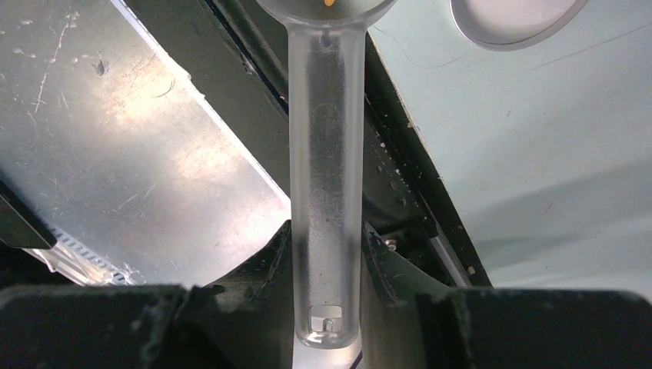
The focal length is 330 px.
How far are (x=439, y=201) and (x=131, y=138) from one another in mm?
326

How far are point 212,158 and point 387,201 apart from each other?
0.606 ft

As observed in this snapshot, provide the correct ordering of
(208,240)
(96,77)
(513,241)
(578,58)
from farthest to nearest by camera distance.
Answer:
(208,240) > (513,241) > (96,77) > (578,58)

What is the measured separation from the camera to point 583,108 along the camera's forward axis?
25.5cm

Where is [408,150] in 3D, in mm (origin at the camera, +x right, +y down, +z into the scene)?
(77, -33, 319)

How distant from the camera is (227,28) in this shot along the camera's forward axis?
9.99 inches

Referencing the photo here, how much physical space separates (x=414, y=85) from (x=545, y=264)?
0.266m

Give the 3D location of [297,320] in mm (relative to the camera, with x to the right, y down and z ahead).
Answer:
(-12, 52, 126)

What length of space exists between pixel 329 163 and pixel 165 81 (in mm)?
244

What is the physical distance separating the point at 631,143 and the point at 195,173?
401 mm

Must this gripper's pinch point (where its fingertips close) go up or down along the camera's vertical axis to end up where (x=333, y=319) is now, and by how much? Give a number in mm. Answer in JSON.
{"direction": "down", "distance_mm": 33}

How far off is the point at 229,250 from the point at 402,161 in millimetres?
255

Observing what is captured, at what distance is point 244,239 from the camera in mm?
413

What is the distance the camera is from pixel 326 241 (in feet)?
0.390

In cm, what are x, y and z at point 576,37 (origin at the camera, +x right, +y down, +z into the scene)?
(17.1, -10.2, 22.6)

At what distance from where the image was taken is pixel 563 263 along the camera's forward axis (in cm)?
36.5

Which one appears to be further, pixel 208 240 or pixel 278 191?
pixel 208 240

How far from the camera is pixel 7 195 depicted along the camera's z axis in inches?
16.48

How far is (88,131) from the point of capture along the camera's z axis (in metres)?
0.340

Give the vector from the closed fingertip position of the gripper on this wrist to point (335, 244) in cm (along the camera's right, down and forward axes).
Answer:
(0.3, 0.4, -3.0)

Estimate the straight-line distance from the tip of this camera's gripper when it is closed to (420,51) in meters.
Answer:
0.169

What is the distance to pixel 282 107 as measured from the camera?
11.37 inches

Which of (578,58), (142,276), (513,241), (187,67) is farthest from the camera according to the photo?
(142,276)

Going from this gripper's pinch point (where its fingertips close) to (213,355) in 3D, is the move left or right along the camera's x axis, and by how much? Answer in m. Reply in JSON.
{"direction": "left", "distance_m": 0.017}

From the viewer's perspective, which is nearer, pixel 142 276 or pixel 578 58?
pixel 578 58

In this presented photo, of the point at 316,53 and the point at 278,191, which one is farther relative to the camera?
the point at 278,191

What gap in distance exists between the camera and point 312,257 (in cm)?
12.0
